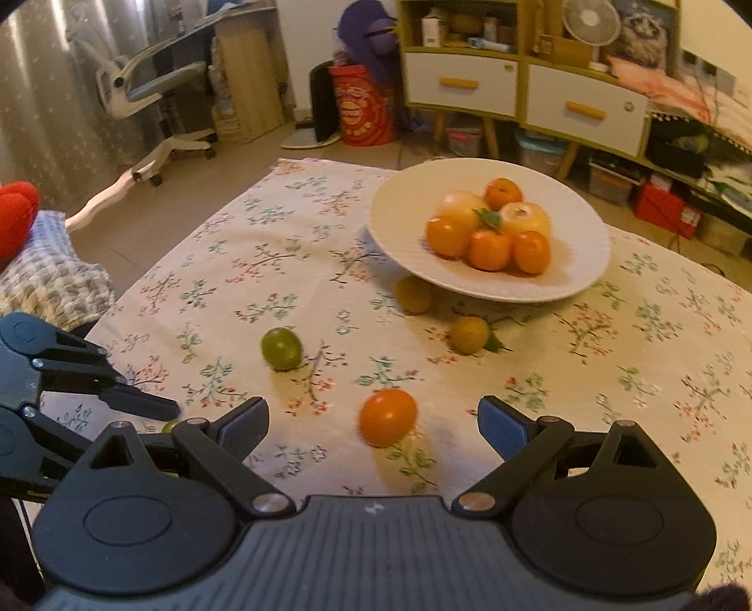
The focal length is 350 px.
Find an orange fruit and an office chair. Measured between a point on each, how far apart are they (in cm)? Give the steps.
Orange fruit: pixel (388, 417), depth ≈ 18.5 cm
Office chair: pixel (155, 89), depth ≈ 110.1 cm
Gap in the image plane ≈ 148.9 cm
Depth gap = 110.1 - 18.5 = 91.6 cm
Distance = sqrt(gap in the image plane^2 + depth gap^2) = sqrt(148.9^2 + 91.6^2) = 174.8 cm
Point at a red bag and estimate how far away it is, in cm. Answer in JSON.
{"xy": [361, 106], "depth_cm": 114.2}
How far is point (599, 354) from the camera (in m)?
0.213
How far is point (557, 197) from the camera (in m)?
0.295
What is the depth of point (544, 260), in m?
0.233
